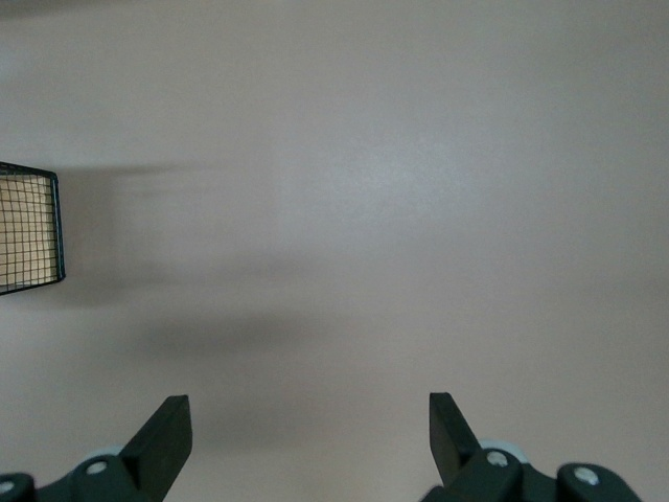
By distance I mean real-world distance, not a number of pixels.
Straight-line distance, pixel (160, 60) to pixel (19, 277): 369 millimetres.
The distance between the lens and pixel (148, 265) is 590 millimetres.
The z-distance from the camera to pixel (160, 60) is 566 millimetres.
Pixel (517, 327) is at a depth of 607 millimetres.
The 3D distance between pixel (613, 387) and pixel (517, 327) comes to 180 millimetres.
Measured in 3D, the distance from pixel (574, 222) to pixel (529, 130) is 151 millimetres.
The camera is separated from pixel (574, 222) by 594 millimetres.
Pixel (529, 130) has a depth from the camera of 581 millimetres.
